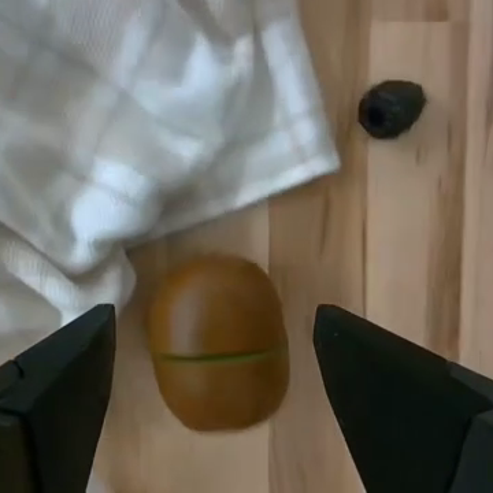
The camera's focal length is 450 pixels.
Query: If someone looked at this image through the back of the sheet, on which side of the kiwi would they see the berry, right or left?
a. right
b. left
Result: b
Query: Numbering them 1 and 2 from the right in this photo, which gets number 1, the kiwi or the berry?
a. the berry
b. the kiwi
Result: a
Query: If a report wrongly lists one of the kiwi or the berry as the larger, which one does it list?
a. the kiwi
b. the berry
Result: b
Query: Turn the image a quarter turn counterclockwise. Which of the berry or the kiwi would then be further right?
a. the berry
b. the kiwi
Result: b
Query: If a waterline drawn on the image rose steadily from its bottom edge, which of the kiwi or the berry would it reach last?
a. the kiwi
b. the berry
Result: b
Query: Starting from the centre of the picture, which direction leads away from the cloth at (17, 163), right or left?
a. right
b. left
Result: a
